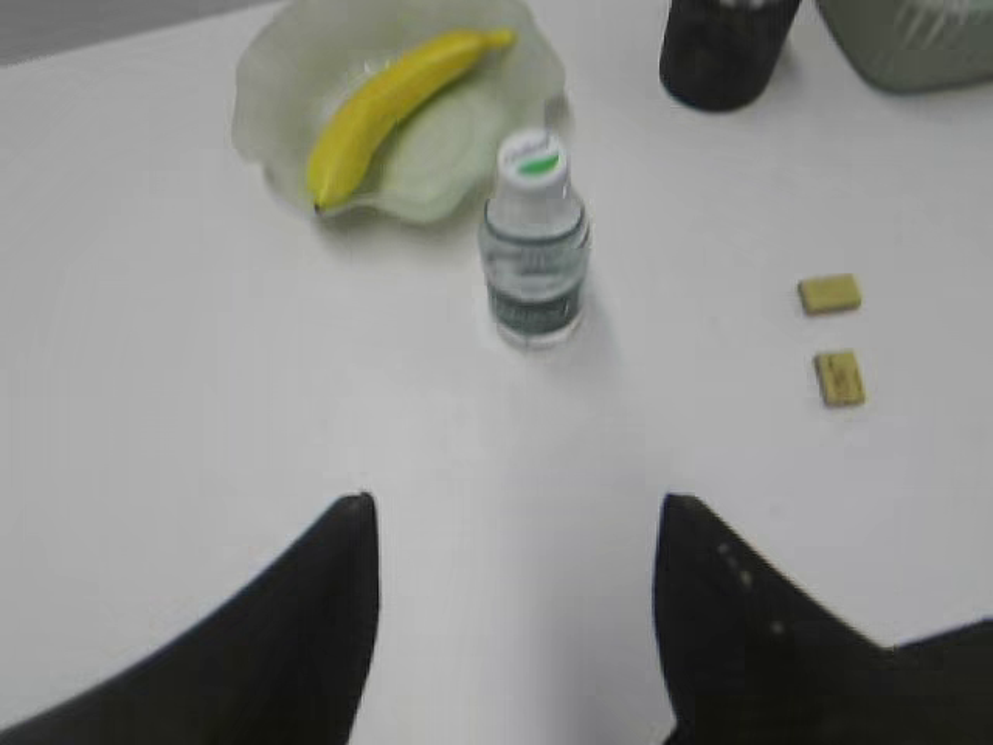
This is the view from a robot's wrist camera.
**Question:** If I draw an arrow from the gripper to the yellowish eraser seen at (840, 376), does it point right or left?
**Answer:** right

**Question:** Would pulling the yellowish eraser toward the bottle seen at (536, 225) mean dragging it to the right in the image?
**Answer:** no

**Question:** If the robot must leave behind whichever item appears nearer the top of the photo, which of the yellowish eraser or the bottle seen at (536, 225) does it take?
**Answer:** the yellowish eraser

